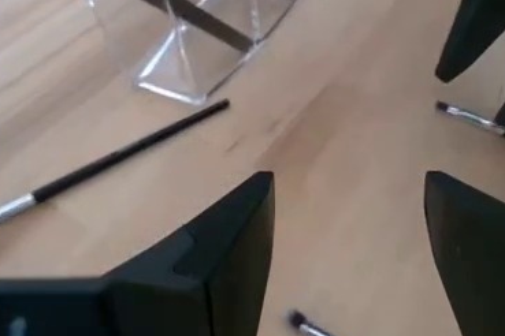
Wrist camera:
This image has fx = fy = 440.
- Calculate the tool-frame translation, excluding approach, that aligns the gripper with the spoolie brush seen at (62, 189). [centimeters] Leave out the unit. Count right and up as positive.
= [-13.1, -5.0]
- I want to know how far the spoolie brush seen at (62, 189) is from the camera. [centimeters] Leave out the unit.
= 21.3
